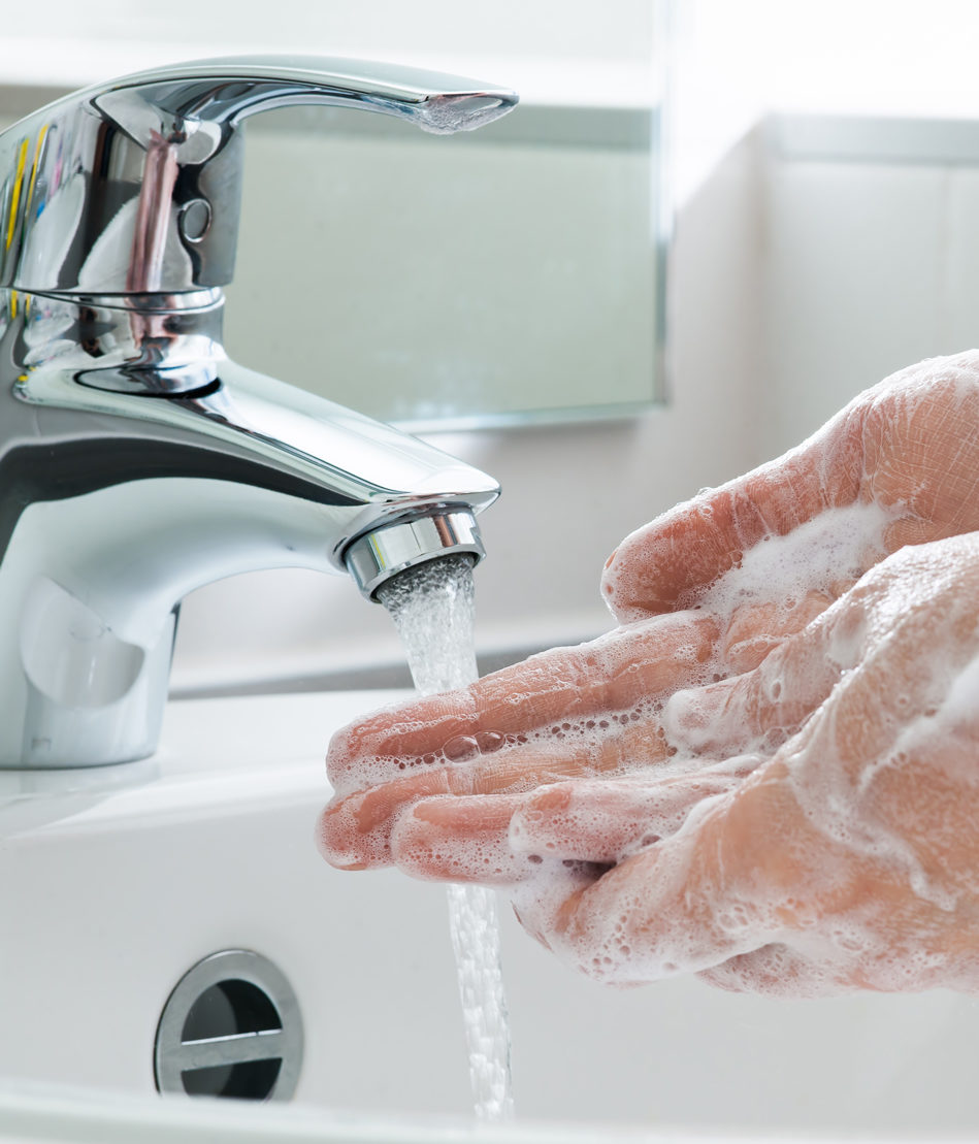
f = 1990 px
The real-world width of the chrome overflow cover is close to 2.9 cm.
The z-distance from the camera to the chrome overflow cover is 36.7 cm.
